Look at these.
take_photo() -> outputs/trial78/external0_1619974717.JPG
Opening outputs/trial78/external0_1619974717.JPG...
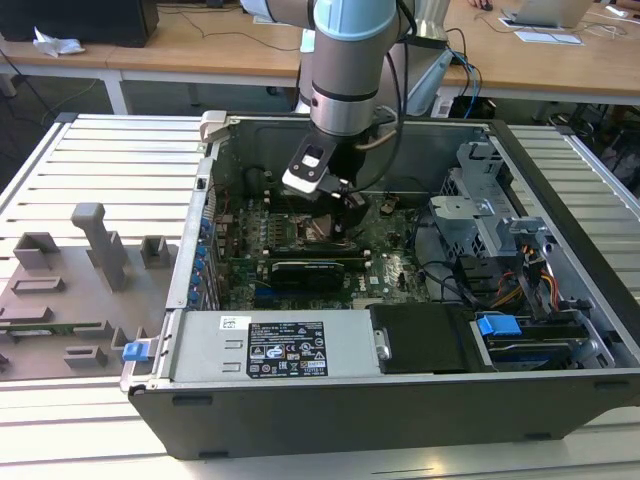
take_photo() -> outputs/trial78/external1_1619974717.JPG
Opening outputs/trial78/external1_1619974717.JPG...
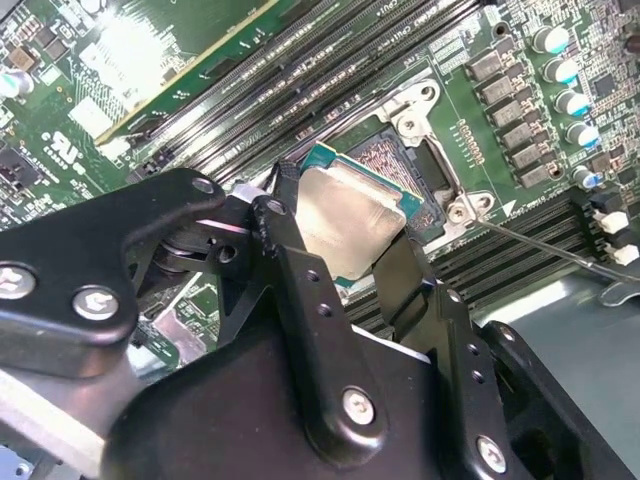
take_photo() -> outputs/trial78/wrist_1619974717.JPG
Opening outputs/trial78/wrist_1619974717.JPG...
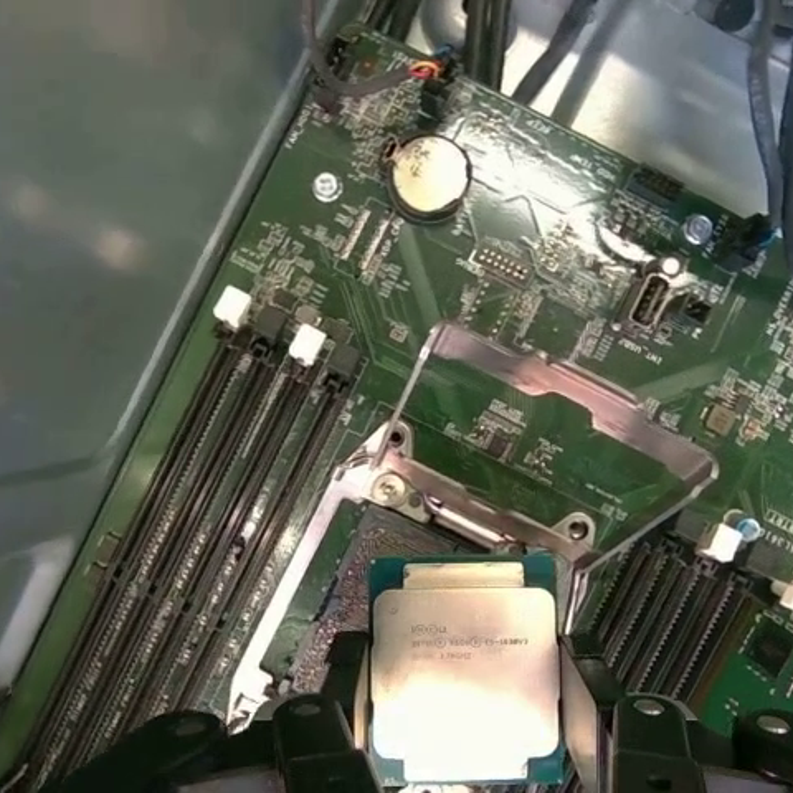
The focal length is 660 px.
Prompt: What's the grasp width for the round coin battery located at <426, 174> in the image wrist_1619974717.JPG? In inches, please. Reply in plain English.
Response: I'd estimate 0.9in.

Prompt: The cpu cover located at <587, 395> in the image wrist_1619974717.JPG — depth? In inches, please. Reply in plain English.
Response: 7.0in or so.

